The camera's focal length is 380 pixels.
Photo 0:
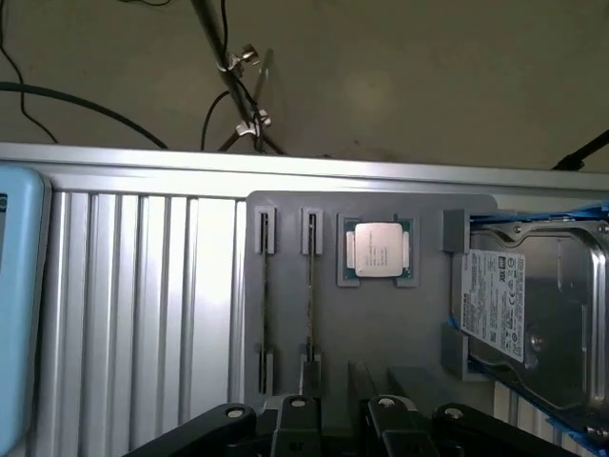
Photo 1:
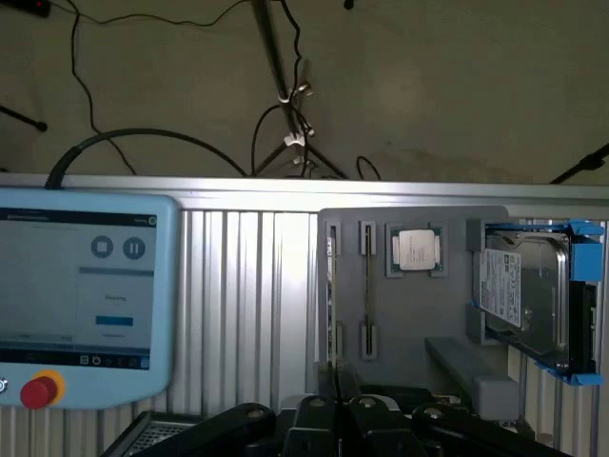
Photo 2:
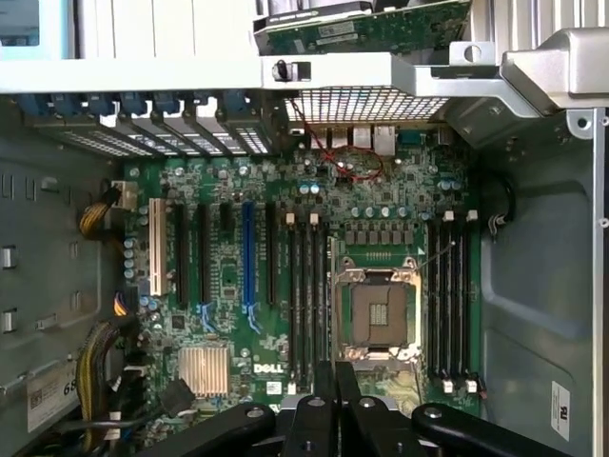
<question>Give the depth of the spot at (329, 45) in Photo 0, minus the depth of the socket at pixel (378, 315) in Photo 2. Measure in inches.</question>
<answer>33.3</answer>
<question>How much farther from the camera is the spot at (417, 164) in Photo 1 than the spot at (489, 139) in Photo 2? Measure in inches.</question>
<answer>39.2</answer>
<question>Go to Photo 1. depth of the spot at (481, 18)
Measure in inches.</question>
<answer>49.6</answer>
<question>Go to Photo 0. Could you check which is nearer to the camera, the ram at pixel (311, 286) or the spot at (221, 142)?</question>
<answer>ram at pixel (311, 286)</answer>
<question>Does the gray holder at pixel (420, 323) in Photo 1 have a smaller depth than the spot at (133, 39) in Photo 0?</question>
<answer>yes</answer>
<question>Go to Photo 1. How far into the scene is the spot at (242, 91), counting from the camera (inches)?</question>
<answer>49.9</answer>
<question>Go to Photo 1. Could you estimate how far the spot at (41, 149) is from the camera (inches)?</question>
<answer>50.5</answer>
